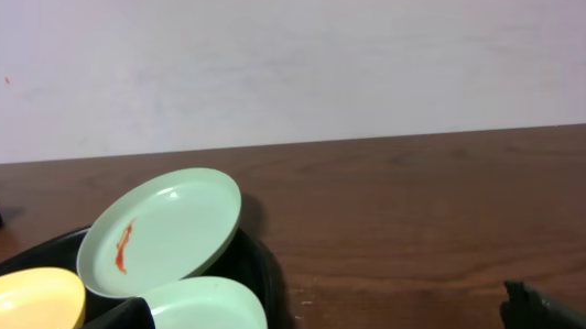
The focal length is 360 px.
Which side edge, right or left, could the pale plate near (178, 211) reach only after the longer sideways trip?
right

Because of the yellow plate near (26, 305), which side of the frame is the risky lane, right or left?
left

